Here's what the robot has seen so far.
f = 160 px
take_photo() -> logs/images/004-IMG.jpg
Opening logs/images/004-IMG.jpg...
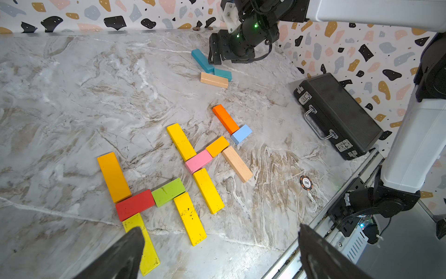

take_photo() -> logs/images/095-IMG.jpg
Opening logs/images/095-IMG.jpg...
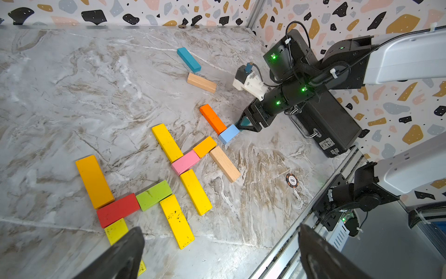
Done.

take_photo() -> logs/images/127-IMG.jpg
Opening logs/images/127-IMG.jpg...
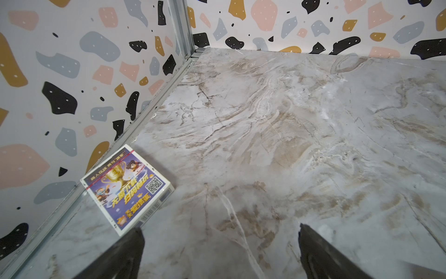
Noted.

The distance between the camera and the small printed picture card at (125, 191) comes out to 16.6 centimetres.
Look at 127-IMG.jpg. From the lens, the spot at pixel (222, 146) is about 21.4 centimetres away.
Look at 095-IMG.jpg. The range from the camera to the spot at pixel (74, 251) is 24.0 centimetres.
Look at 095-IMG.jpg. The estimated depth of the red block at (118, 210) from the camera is 27.0 centimetres.
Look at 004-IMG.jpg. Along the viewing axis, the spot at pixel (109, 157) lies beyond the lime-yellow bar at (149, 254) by 4.6 centimetres.
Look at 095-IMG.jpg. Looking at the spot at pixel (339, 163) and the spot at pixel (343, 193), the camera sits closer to the spot at pixel (343, 193).
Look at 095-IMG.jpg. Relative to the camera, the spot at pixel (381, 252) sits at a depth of 45.6 centimetres.
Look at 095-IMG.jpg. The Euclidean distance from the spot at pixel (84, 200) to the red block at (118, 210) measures 6.0 centimetres.
